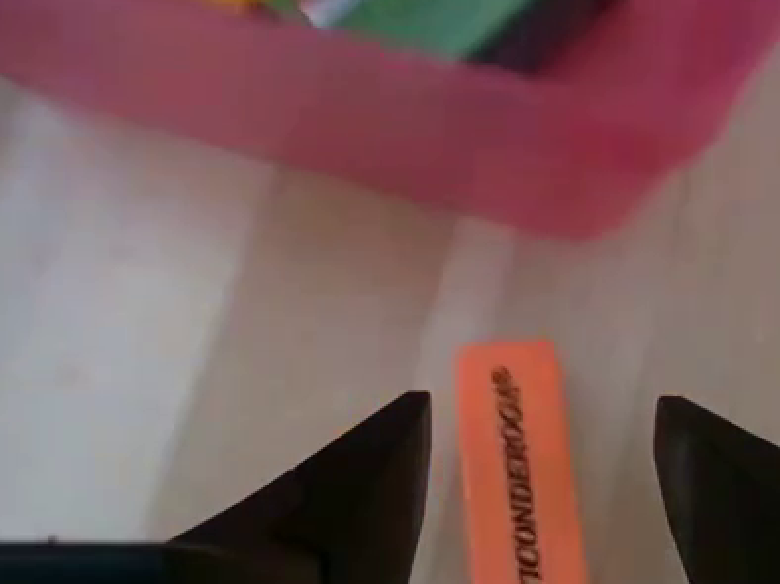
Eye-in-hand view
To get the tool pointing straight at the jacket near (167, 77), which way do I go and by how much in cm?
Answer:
no jacket visible
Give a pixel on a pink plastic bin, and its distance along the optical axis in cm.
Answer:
(495, 141), 10.0 cm
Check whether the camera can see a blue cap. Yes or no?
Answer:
no
